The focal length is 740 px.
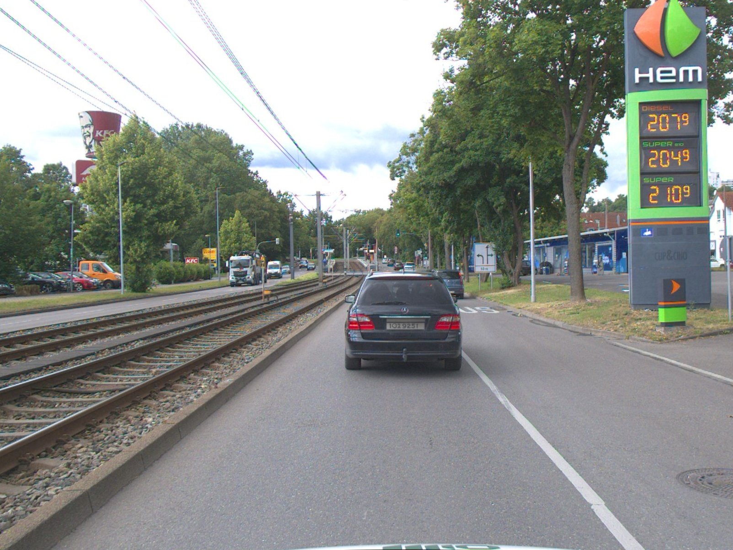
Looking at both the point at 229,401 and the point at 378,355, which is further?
the point at 378,355

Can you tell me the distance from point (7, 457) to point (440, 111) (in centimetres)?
1856

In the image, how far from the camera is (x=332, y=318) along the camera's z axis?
23308 mm

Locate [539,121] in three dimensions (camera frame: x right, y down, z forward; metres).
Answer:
(5.82, -4.90, 24.56)

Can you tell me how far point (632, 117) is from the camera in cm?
1893

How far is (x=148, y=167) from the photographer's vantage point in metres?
51.8

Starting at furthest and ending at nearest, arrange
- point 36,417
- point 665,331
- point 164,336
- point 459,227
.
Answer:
point 459,227
point 164,336
point 665,331
point 36,417

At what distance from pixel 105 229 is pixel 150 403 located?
153 feet

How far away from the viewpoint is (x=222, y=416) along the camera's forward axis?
791 centimetres

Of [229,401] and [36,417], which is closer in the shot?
[36,417]

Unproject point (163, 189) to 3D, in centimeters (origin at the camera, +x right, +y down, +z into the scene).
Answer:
(-1401, -568, 5195)

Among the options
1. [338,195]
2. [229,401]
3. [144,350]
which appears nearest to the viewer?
[229,401]

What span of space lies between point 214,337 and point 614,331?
918 cm

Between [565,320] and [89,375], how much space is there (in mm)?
13104

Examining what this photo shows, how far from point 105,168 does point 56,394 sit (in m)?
47.3

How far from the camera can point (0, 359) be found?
12.5 m

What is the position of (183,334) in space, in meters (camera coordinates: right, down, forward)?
(-4.36, 1.36, 17.92)

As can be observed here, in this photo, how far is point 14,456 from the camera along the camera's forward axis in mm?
5661

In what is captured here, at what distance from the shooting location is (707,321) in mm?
16257

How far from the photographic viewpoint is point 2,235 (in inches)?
1784

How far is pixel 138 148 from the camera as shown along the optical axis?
5240 cm

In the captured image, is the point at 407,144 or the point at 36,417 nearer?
the point at 36,417

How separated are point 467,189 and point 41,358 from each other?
32.0 meters
